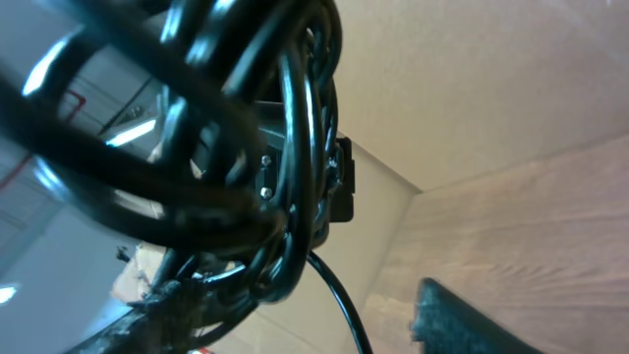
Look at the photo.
lens-to-surface at (173, 324) distance: 7.5cm
range to the surface at (64, 314): 241.6cm
distant one of the surface at (524, 200), the surface at (15, 242): the surface at (15, 242)
the surface at (422, 155)-the surface at (606, 58) closer to camera: the surface at (606, 58)
depth reading for the surface at (618, 185): 48.9cm
3D dist the surface at (422, 155) to the surface at (15, 242): 309.9cm
